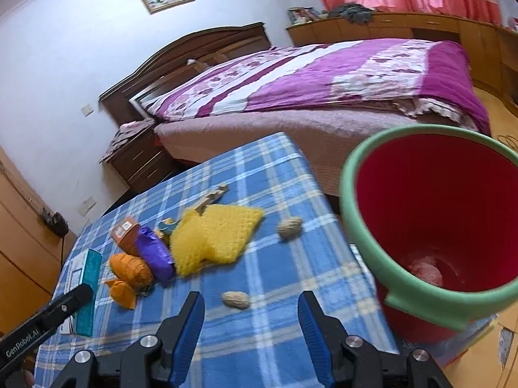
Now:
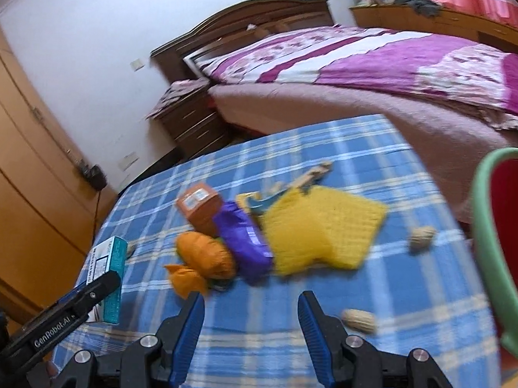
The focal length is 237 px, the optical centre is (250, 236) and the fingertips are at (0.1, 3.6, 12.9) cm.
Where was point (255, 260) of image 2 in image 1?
[162, 267]
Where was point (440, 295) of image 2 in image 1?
[308, 270]
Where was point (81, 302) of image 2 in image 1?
[51, 315]
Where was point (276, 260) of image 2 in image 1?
[176, 265]
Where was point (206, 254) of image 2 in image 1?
[130, 268]
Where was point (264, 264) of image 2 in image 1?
[168, 269]
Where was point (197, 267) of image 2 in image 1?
[125, 279]
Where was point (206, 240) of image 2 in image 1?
[129, 257]
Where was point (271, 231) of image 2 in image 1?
[174, 245]
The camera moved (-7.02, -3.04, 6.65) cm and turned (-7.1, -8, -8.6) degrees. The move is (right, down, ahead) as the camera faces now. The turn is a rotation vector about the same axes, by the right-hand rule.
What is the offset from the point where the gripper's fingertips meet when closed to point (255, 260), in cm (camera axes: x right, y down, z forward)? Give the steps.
In image 1: (162, 267)
Lens distortion: too large to triangulate
Depth by eye: about 20.1 cm
Right of the camera = (x - centre x) * depth / focal length = (255 - 250) * 20.1 / 237 = 0.4 cm
Down from the camera = (y - centre y) * depth / focal length = (260 - 236) * 20.1 / 237 = 2.0 cm
Offset = (right, down, depth) - fingertips = (0.4, 2.0, 20.1) - (0.1, 3.6, 12.9) = (0.3, -1.6, 7.2) cm
Between the fingers? no
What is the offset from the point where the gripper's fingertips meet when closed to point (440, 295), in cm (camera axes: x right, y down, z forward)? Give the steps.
In image 1: (308, 270)
Lens distortion: too large to triangulate
Depth by eye: about 13.5 cm
Right of the camera: about 14.7 cm
Down from the camera: about 4.5 cm
Offset = (right, down, depth) - fingertips = (14.7, 4.5, 13.5) - (0.1, 3.6, 12.9) = (14.6, 0.9, 0.6) cm
Between the fingers? no
